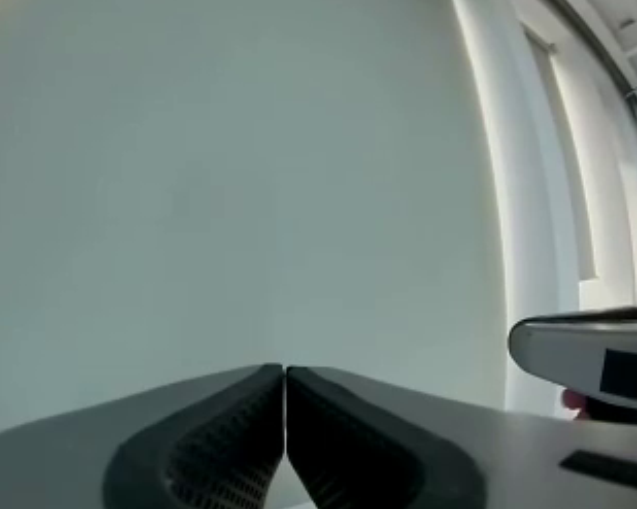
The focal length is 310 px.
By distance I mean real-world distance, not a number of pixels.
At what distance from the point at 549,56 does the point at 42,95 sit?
8.580ft

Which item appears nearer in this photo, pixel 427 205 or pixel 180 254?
pixel 180 254

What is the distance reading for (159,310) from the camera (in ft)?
1.576

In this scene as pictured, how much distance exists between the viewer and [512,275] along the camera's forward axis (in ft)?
3.315

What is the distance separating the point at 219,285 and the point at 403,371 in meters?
0.486

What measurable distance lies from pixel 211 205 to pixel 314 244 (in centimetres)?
22.1

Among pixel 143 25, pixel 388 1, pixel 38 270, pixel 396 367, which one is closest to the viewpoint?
pixel 38 270

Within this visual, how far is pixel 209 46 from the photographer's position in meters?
0.540

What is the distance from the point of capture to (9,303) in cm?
35.7

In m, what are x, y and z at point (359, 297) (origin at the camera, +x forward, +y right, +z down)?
(0.682, 0.090, 0.095)

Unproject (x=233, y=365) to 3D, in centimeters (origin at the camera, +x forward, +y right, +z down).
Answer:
(53.7, -14.8, 20.4)

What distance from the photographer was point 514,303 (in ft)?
3.288

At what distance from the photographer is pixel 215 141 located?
54.2 centimetres

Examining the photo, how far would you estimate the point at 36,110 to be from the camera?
377 mm

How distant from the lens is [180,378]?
49.0cm

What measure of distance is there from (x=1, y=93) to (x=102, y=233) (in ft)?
1.111

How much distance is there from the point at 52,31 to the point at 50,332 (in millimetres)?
572

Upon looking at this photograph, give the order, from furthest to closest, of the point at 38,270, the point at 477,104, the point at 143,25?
the point at 477,104, the point at 143,25, the point at 38,270

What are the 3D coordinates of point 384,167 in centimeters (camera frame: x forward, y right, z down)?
(74.7, 16.6, -21.1)

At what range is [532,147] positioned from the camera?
94.6 cm

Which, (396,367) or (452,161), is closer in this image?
(396,367)

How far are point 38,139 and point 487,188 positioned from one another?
1.211m

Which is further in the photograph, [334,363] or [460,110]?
[460,110]
